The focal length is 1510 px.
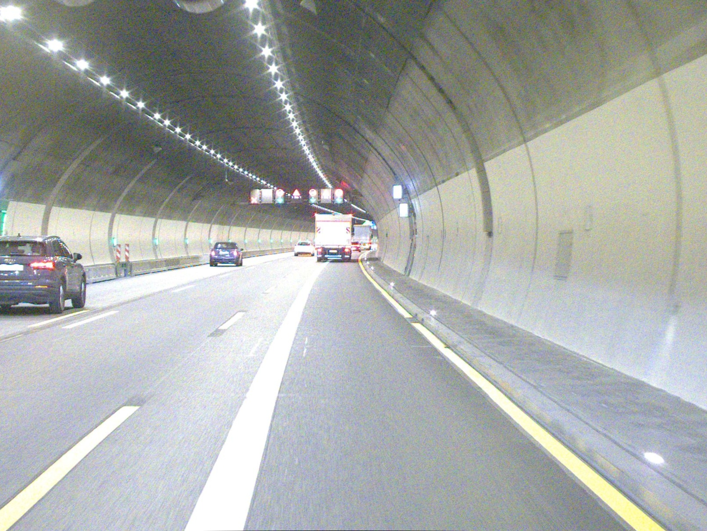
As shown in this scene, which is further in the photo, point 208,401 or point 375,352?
point 375,352

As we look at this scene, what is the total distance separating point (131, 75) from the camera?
5747 centimetres

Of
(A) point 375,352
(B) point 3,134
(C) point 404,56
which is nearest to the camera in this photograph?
(A) point 375,352

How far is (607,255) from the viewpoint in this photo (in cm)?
1930

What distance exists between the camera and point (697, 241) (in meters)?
14.6

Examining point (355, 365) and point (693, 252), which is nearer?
point (693, 252)

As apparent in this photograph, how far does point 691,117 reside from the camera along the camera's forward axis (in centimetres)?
1436

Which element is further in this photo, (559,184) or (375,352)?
(559,184)

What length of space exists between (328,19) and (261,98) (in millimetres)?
34925

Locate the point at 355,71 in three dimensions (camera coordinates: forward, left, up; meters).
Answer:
(44.31, -0.07, 5.64)

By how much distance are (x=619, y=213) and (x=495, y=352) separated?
2445mm

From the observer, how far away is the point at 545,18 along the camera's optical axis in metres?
19.2

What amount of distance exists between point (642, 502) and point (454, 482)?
4.24ft

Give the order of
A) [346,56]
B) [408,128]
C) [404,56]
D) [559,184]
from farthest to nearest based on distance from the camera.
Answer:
[408,128]
[346,56]
[404,56]
[559,184]

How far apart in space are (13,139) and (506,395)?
42.4 m

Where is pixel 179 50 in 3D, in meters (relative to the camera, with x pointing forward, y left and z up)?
(53.43, 6.17, 7.56)

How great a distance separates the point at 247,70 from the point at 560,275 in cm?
3860

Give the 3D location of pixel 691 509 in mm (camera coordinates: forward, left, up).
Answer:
(8467, -1883, -1345)

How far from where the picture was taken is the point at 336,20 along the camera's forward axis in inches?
1443

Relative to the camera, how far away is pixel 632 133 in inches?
676

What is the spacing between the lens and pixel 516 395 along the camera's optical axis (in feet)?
49.7

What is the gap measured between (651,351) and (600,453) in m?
4.89

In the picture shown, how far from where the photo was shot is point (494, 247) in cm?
3311
